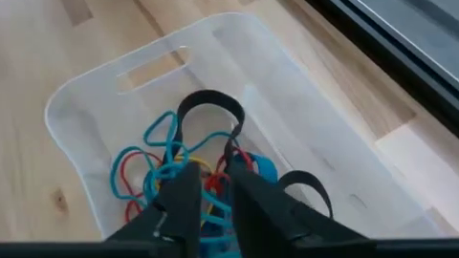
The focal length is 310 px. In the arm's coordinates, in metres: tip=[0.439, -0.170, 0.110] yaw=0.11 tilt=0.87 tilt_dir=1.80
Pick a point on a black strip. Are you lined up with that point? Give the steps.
Black strip: at (413, 71)
Where the gripper would land, going straight down: (231, 235)
Offset right in the picture ≈ 0.147 m
Offset up in the picture ≈ 0.116 m
Picture right, in the arm's axes = (cos(yaw), sin(yaw)) = (cos(0.11), sin(0.11)) = (0.994, 0.110)
Picture up, in the arm's axes = (-sin(yaw), cos(yaw)) = (-0.110, 0.994)
Move = offset right × picture right + offset up × picture up = 0.147 × (0.994, 0.110) + 0.116 × (-0.110, 0.994) = (0.133, 0.131) m
New position = tip + move = (0.439, -0.170) + (0.133, 0.131) = (0.572, -0.039) m
Distance to move = √(0.133² + 0.131²) = 0.187 m
Lined up (within 0.02 m)? 0.187 ≥ 0.02, so no
